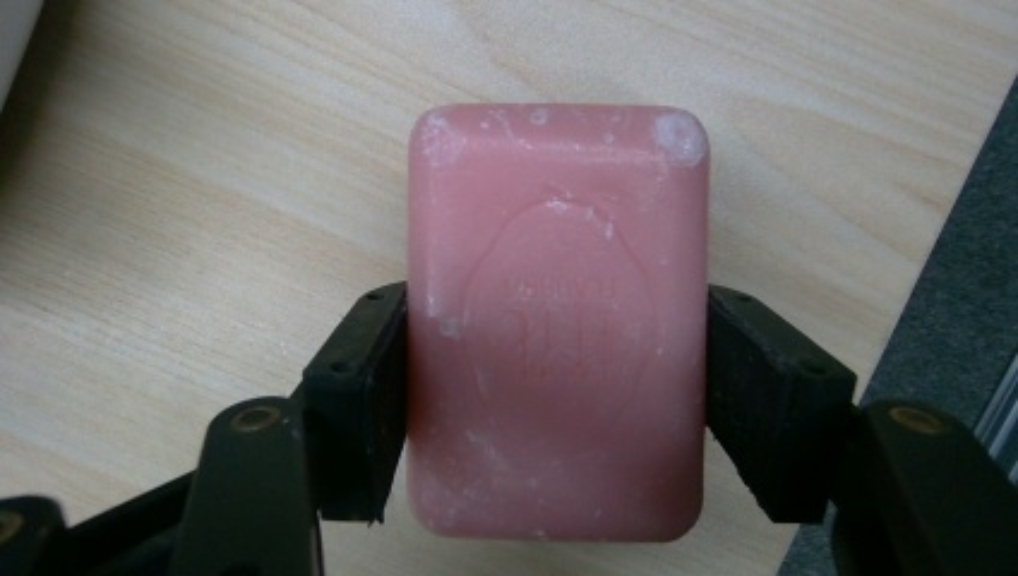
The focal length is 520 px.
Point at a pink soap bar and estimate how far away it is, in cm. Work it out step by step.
Location: (555, 282)
Edge pixels: (558, 106), (558, 538)
Size in the image = 538 - 106 = 432 px
Real size ≈ 6.5 cm
Depth = focal length · real size / size in the image = 520 · 6.5 / 432 = 7.8 cm
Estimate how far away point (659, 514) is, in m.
0.08
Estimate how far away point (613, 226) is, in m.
0.07
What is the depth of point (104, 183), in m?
0.13
